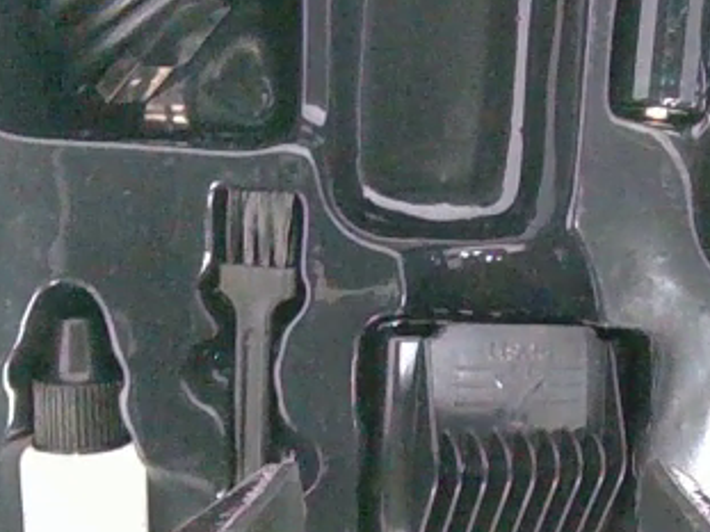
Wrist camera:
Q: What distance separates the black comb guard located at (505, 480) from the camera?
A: Approximately 15.3 centimetres
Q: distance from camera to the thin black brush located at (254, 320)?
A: Approximately 15.4 centimetres
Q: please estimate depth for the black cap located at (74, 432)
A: Approximately 15.7 centimetres
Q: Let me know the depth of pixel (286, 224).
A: Approximately 15.4 centimetres
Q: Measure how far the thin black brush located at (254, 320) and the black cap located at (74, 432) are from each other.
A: Approximately 3.6 centimetres
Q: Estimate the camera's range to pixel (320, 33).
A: Approximately 16.7 centimetres
